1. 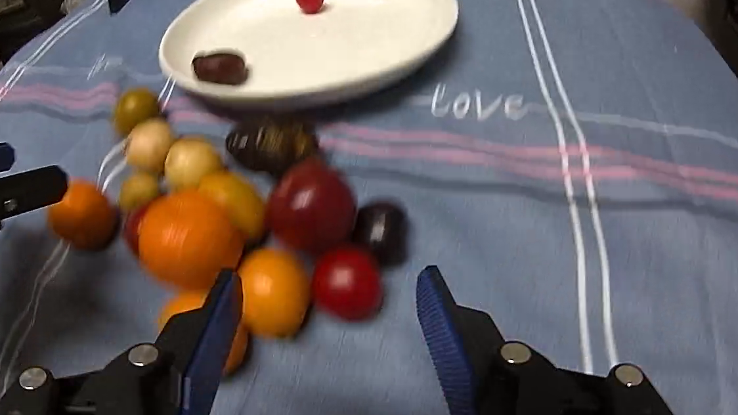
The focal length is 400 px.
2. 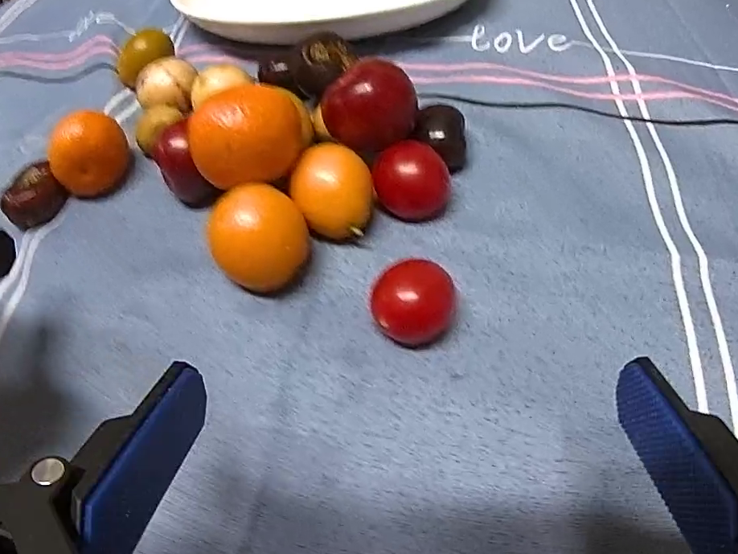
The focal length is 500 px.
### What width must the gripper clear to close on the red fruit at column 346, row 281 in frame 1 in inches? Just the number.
1.2

